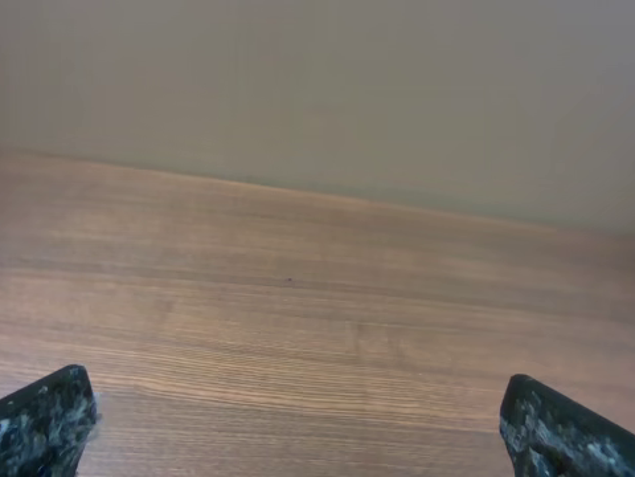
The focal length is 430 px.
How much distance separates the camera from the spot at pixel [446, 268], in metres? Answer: around 0.504 m
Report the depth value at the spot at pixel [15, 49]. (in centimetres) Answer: around 52.0 cm
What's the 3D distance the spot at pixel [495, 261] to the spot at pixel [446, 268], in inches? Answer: around 3.1 in
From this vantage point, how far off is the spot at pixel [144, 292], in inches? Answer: around 14.7 in
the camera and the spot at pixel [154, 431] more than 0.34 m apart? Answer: no
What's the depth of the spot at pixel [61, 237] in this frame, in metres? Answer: around 0.424 m
